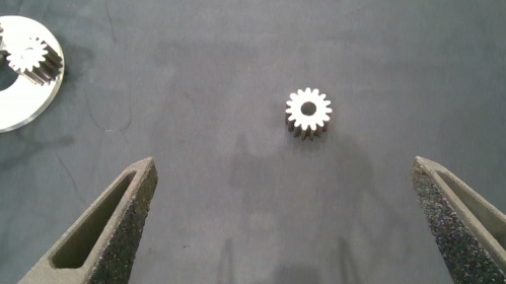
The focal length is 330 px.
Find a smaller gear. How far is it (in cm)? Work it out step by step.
Position in the image: (35, 61)
Edges: (24, 75), (46, 43)
Size in pixels = √((46 - 24)² + (75 - 43)²) = 39 px
Physical size ≈ 4.0 cm
Depth = focal length × physical size / size in pixels = 330 × 4.0 / 39 = 33.8 cm
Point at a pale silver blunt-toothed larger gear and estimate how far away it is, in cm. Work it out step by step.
Position in the image: (307, 111)
Edges: (309, 88), (309, 138)
Size in pixels = 138 - 88 = 50 px
Physical size ≈ 4.6 cm
Depth = focal length × physical size / size in pixels = 330 × 4.6 / 50 = 30.4 cm
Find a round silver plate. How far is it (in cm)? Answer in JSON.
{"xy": [15, 104], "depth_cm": 34.3}
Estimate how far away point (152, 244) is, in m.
0.310
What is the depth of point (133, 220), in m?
0.103
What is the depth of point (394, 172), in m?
0.309
